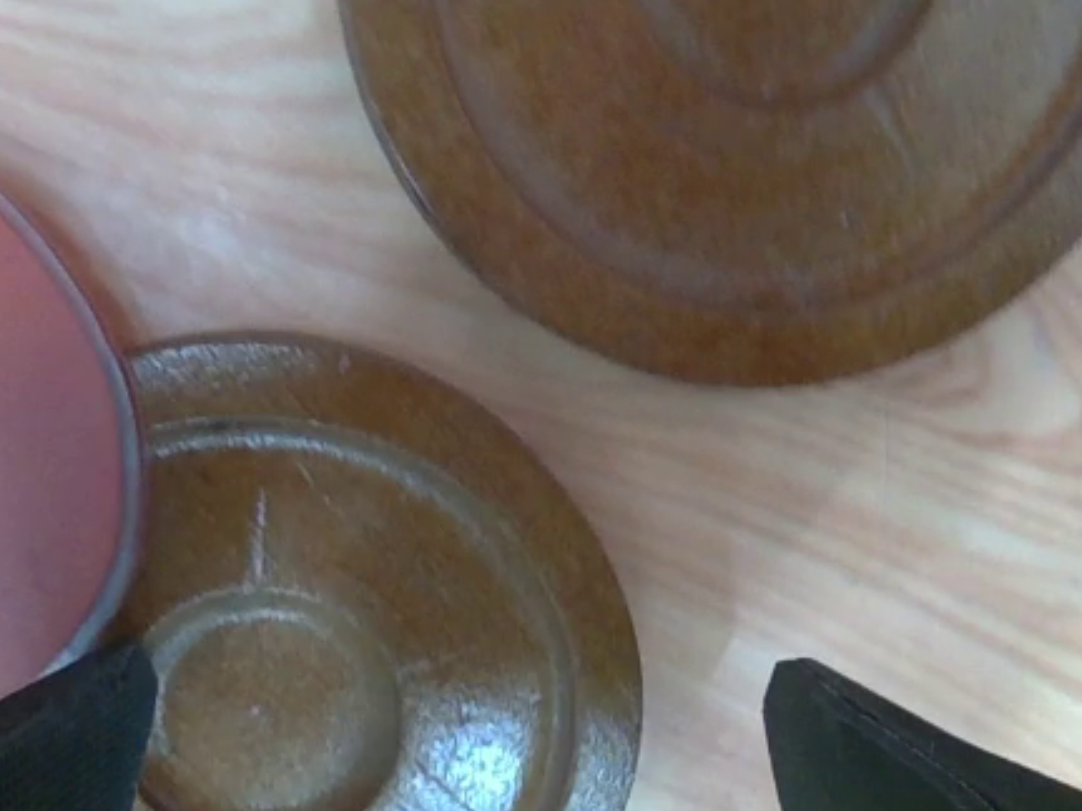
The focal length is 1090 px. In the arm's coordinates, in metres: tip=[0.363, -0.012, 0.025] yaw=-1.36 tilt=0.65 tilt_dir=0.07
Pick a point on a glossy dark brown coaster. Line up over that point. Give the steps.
Glossy dark brown coaster: at (375, 533)
Where the gripper would land: (446, 662)
Gap right in the image ≈ -0.010 m
Gap up in the image ≈ 0.019 m
Image right, in the arm's axes = (cos(yaw), sin(yaw)) = (cos(-1.36), sin(-1.36)) = (0.209, -0.978)
Image up, in the arm's axes = (-sin(yaw), cos(yaw)) = (0.978, 0.209)
Move = gap right × image right + gap up × image up = -0.010 × (0.209, -0.978) + 0.019 × (0.978, 0.209) = (0.016, 0.014) m
Goal = tip + move = (0.363, -0.012) + (0.016, 0.014) = (0.379, 0.002) m
Length of the move = √(0.016² + 0.014²) = 0.021 m
Lined up to begin with (within 0.02 m)? 0.021 ≥ 0.02, so no
